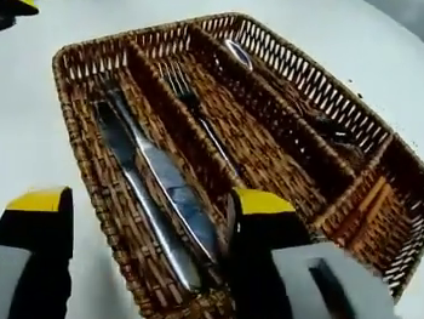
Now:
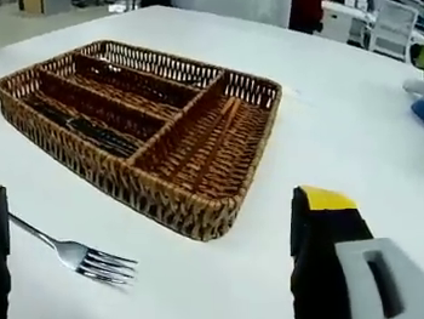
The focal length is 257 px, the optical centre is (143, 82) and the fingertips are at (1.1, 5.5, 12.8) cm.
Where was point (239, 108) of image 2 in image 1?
[383, 202]
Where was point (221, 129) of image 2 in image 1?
[347, 238]
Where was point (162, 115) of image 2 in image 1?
[283, 184]
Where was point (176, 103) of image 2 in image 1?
[312, 169]
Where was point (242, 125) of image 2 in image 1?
[374, 237]
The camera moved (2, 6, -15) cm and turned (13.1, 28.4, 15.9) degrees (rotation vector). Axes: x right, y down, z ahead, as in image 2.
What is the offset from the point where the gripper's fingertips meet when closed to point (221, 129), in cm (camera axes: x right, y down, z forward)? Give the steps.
Match in image 1: (347, 238)
Lens distortion: too large to triangulate
Estimated depth ~ 31.7 cm
Right of the camera ~ 10.0 cm
Down from the camera ~ 6.0 cm
Offset = (right, down, depth) - fingertips = (10.0, 6.0, 31.7) - (1.1, 5.5, 12.8) = (8.9, 0.5, 18.9) cm
Would closing now pinch that exact spot? no
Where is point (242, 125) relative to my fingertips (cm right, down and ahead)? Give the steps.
Match in image 1: (374, 237)
Lens distortion: too large to triangulate
Estimated depth ~ 32.6 cm
Right of the camera ~ 13.4 cm
Down from the camera ~ 5.8 cm
Offset = (right, down, depth) - fingertips = (13.4, 5.8, 32.6) - (1.1, 5.5, 12.8) = (12.3, 0.3, 19.8) cm
Would closing now pinch that exact spot? no
